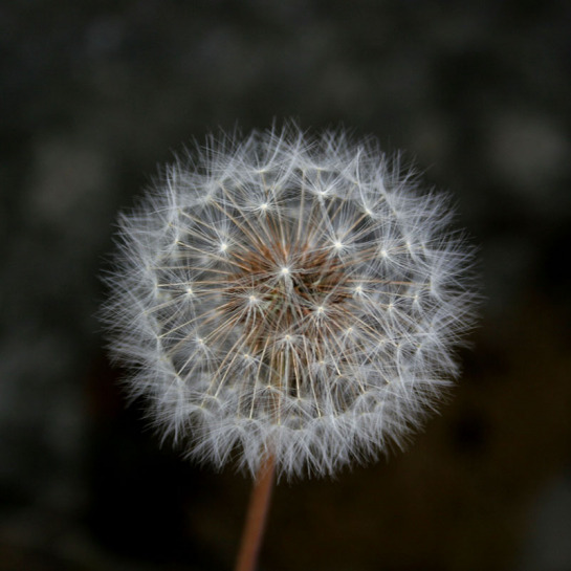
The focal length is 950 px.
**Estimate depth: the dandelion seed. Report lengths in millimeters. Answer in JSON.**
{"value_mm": 109}

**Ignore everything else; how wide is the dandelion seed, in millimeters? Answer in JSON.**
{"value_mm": 43}

